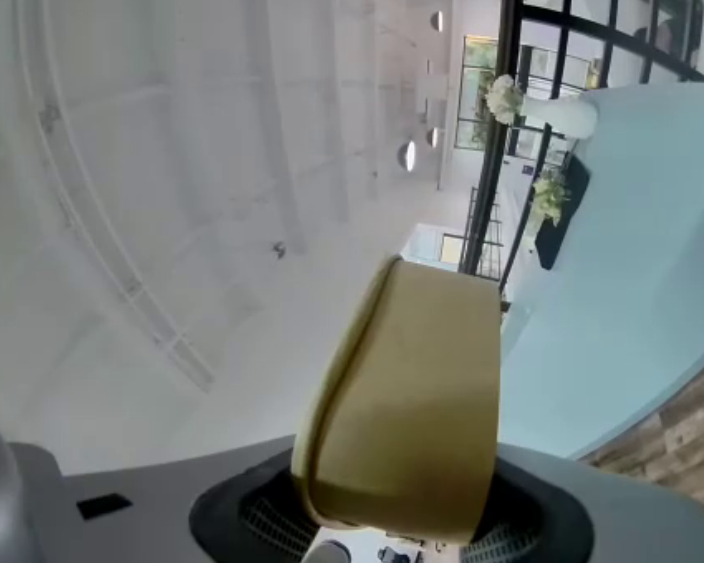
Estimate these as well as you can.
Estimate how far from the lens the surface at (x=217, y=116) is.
The depth is 102.1 in.
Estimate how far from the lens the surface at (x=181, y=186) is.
The depth is 95.0 in.
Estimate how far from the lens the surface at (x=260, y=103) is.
The depth is 121.7 in.
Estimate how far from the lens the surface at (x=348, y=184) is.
The depth is 214.0 in.
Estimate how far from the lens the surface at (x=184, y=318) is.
The depth is 100.2 in.
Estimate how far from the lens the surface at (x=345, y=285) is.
The depth is 164.1 in.
